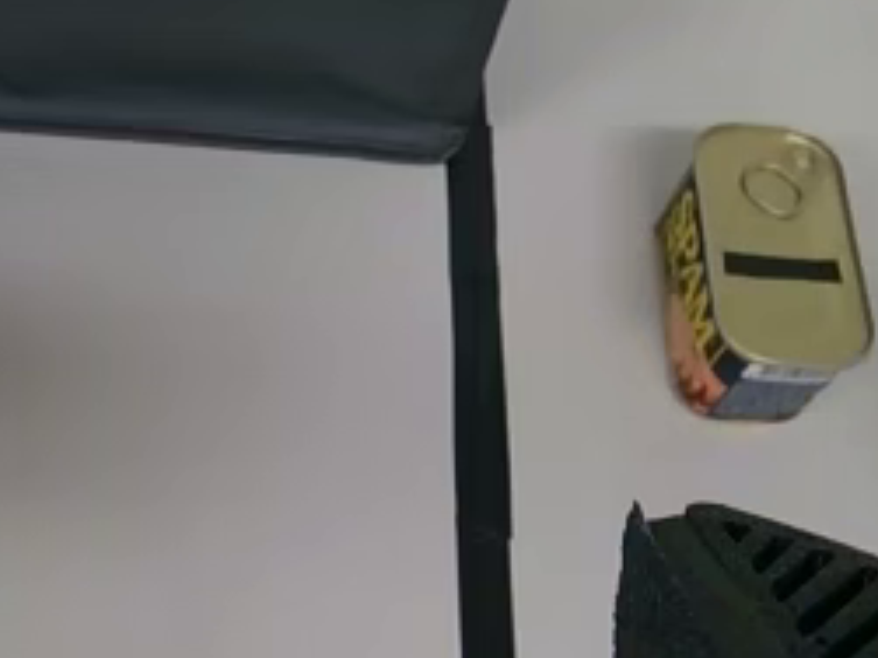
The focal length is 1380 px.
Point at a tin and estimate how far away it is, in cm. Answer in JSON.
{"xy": [771, 320], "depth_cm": 46.5}
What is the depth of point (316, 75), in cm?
50.6
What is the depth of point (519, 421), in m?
0.495
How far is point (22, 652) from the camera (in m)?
0.446
